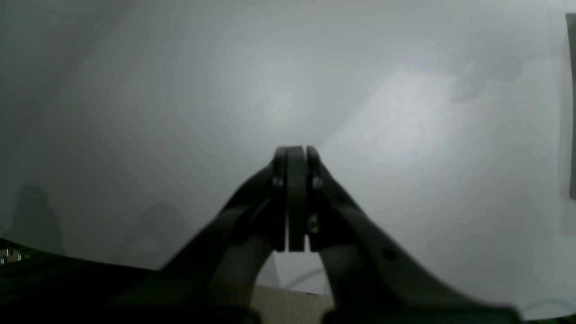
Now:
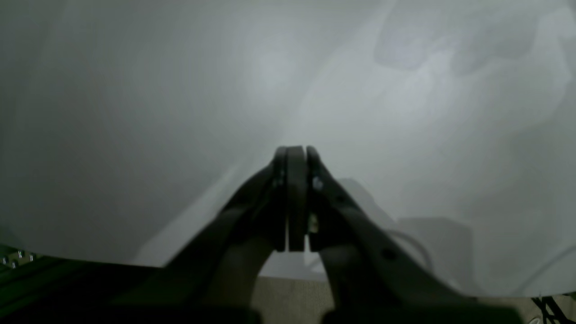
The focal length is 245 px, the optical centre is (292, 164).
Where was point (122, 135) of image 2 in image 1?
[147, 145]
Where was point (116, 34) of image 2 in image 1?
[158, 60]
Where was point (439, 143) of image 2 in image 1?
[422, 177]
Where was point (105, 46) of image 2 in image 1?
[146, 69]
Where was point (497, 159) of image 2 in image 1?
[466, 194]
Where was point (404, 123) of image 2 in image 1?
[395, 158]
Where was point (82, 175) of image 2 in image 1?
[100, 178]
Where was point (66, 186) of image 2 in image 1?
[81, 186]
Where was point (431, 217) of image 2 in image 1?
[414, 238]
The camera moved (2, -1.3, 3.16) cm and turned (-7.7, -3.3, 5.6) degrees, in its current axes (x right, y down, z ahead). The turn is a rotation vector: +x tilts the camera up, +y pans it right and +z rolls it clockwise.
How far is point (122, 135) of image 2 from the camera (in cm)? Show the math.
In image 1: (147, 145)
Lens distortion: small
Without the rotation = (147, 145) rotated by (7.7, 3.3, -5.6) degrees = (161, 126)
Shift in x = 161 - 122 = 39 px
Pixels from centre = 161 - 292 = -131 px
Depth = (focal length · move right - pixels from centre · move ahead) / shift = (245 · 2 - (-131) · 3.16) / 39 = (490 - (-413.96)) / 39 = 903.96 / 39 = 23.2 cm
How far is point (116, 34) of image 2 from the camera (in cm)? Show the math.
In image 1: (158, 60)
Lens distortion: small
Without the rotation = (158, 60) rotated by (7.7, 3.3, -5.6) degrees = (157, 37)
Shift in x = 157 - 116 = 41 px
Pixels from centre = 157 - 292 = -135 px
Depth = (focal length · move right - pixels from centre · move ahead) / shift = (245 · 2 - (-135) · 3.16) / 41 = (490 - (-426.6)) / 41 = 916.6 / 41 = 22.4 cm
